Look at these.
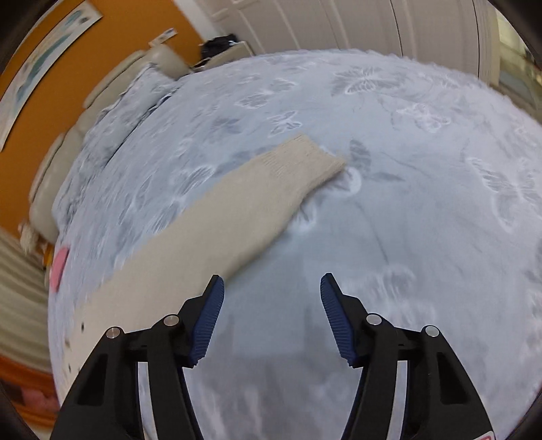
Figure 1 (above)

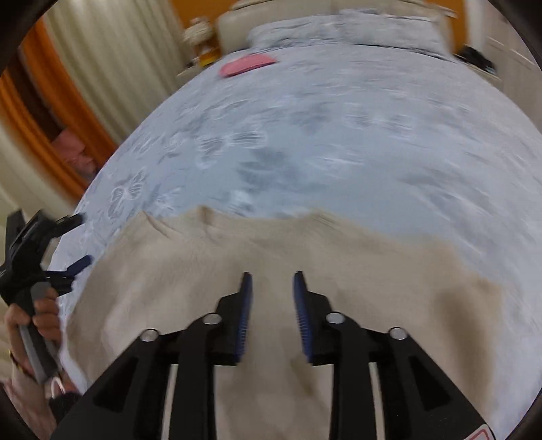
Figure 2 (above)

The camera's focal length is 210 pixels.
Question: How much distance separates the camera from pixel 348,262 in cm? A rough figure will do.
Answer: About 18 centimeters

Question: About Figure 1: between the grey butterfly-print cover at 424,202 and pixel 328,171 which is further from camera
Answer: Pixel 328,171

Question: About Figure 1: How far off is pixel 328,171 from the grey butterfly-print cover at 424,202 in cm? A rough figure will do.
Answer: About 11 centimeters

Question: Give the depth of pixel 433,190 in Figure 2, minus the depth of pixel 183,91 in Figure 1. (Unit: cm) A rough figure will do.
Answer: -61 centimeters

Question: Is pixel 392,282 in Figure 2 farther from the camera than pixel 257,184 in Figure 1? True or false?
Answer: False

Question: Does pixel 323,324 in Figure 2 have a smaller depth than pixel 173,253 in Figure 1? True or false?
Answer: True

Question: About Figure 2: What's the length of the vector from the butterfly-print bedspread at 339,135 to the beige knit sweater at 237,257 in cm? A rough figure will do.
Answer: About 23 centimeters

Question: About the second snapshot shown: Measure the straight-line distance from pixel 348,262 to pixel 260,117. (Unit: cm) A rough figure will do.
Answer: About 34 centimeters

